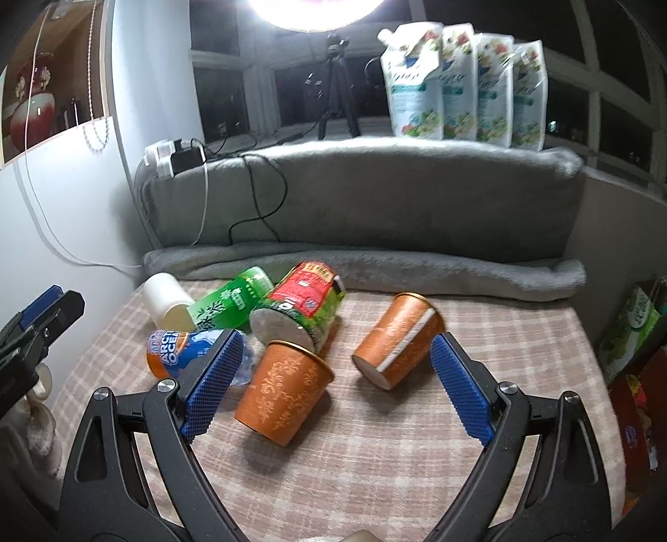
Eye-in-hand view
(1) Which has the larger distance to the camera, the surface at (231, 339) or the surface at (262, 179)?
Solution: the surface at (262, 179)
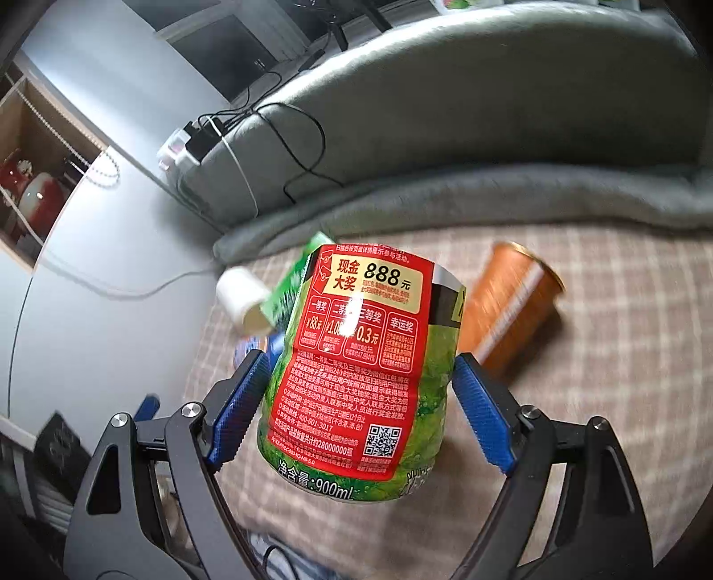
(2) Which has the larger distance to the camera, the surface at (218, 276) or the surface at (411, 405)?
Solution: the surface at (218, 276)
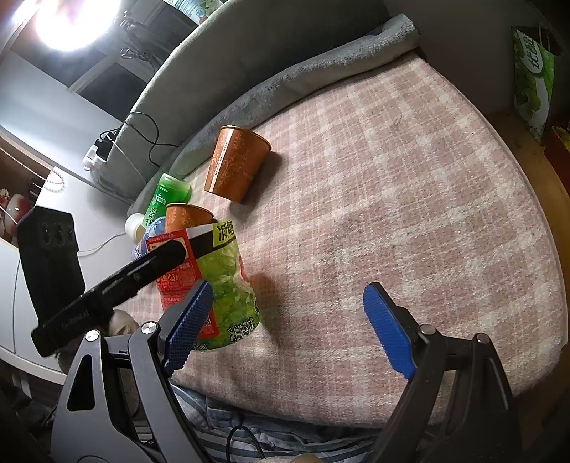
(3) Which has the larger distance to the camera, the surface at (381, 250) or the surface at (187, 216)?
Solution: the surface at (187, 216)
